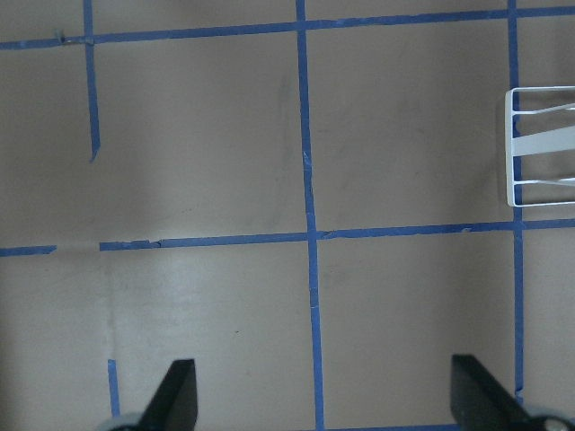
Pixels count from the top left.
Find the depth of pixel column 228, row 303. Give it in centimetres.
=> 49.5 cm
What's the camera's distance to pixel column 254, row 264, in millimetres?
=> 492 mm
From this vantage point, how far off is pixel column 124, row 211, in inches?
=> 19.3 in
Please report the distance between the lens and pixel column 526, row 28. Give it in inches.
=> 18.4 in
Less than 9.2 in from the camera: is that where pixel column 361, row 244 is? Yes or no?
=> no
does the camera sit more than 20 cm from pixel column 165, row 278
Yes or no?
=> yes
